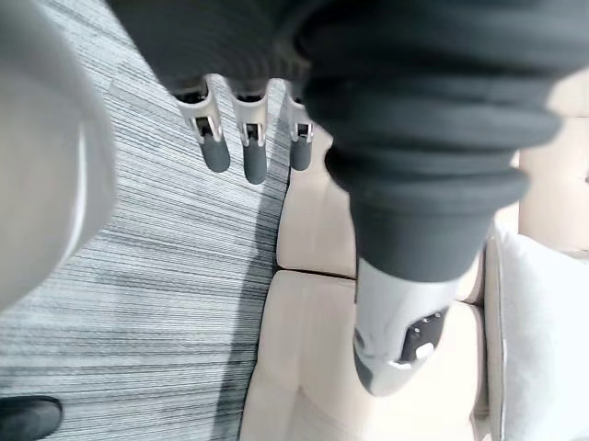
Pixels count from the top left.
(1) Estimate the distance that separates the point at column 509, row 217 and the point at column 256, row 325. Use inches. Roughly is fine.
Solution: 25 inches
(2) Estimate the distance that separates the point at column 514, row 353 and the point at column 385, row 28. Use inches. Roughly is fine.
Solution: 26 inches
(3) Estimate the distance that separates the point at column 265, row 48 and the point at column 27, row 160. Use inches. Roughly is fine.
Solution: 8 inches
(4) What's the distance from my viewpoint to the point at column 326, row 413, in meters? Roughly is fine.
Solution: 0.43 meters
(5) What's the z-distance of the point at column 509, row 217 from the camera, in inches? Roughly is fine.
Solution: 25 inches
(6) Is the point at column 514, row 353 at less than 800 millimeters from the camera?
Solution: yes
